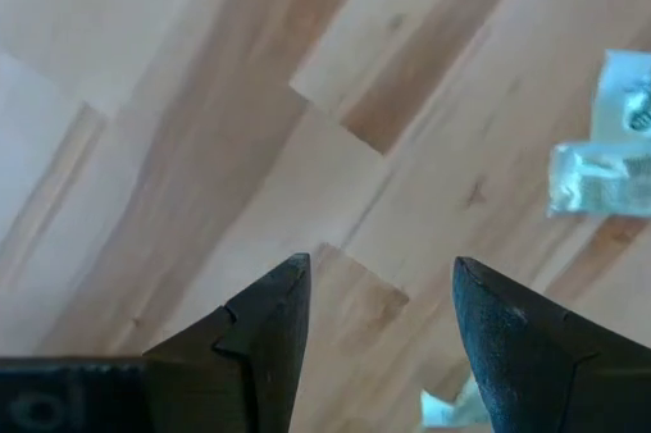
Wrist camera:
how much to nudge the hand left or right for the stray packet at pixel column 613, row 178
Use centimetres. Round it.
From here, 9cm right.
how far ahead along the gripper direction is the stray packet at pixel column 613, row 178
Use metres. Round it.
About 0.06m, forward only.
